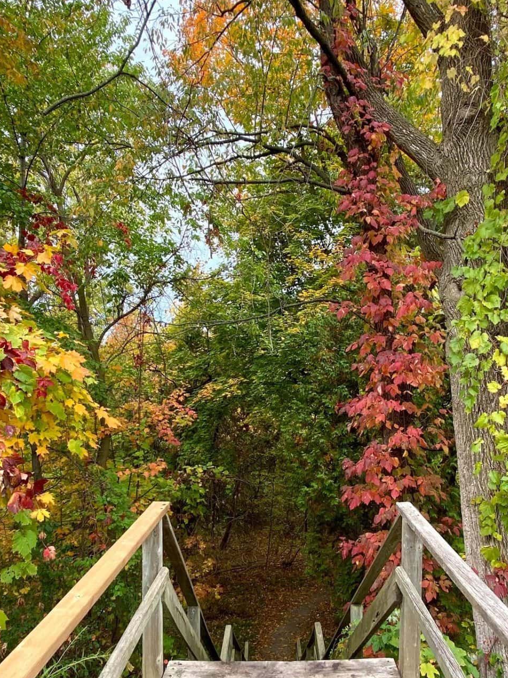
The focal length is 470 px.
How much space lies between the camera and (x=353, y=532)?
6.36 meters

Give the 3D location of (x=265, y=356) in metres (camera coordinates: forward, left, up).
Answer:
(7.27, -0.20, -0.29)

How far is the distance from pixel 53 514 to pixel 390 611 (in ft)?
15.2

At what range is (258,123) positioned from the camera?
5066 mm

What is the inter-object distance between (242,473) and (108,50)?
24.4 feet

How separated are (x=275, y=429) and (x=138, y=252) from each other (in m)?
4.06

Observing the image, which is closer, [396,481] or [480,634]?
[480,634]

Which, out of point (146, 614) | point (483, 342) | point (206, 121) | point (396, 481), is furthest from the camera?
point (206, 121)

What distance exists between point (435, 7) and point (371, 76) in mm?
686

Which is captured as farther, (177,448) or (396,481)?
(177,448)

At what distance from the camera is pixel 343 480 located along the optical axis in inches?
238

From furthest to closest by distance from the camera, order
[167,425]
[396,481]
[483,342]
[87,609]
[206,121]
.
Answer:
1. [167,425]
2. [206,121]
3. [396,481]
4. [483,342]
5. [87,609]

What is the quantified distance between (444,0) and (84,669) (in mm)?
4669

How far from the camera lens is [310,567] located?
23.7 ft

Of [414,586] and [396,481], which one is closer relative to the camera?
[414,586]

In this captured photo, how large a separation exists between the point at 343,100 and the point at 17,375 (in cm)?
349

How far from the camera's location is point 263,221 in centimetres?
741

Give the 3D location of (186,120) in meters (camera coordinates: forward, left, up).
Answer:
(4.63, 0.62, 2.04)

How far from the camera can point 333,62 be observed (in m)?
3.78

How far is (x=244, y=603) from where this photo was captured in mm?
9075

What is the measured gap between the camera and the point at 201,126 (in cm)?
479

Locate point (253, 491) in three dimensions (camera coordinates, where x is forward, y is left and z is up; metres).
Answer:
(10.36, -0.01, -3.41)

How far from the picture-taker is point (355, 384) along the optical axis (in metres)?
6.15
